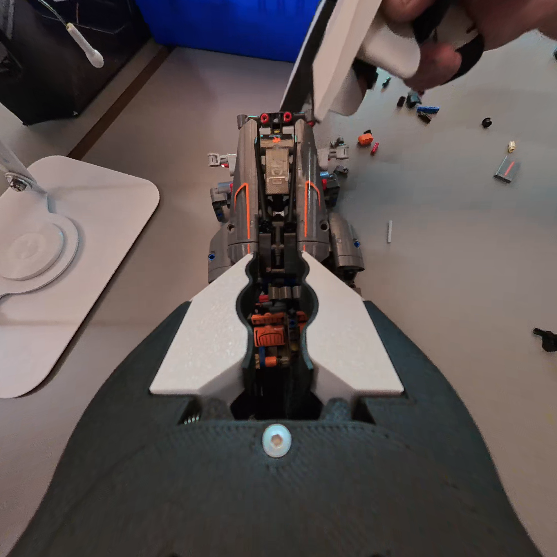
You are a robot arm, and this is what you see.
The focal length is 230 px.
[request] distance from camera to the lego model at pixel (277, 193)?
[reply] About 158 mm
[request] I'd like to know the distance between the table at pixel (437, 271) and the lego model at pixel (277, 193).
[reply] About 164 mm
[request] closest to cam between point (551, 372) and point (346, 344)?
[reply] Point (346, 344)
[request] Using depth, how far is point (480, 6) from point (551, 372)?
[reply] About 257 mm
